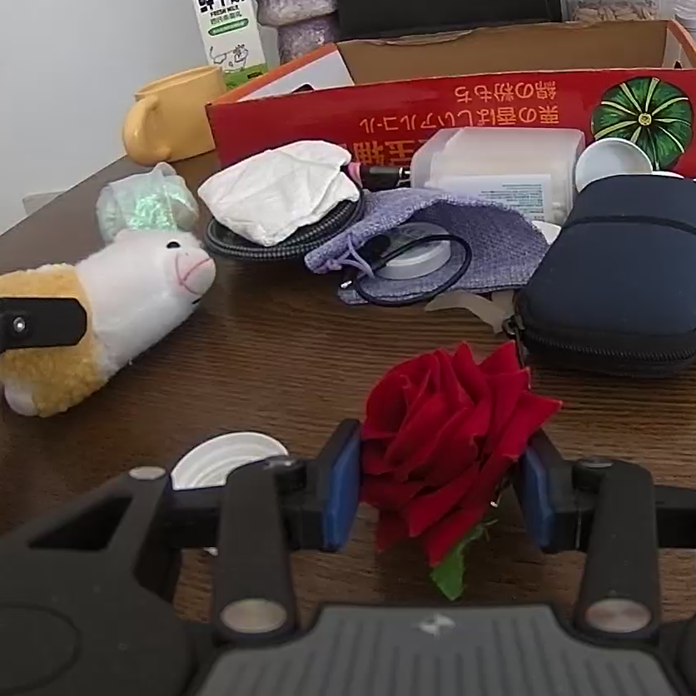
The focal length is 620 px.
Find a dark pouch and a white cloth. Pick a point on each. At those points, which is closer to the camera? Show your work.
Dark pouch: pixel (620, 297), depth ≈ 20.8 cm
White cloth: pixel (278, 192), depth ≈ 31.4 cm
Comparison: 20.8 < 31.4
Closer to the camera: dark pouch
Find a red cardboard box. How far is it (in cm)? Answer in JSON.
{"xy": [375, 98], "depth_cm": 36.3}
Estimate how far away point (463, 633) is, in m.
0.054
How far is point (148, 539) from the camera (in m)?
0.072
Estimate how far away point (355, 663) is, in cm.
5.0
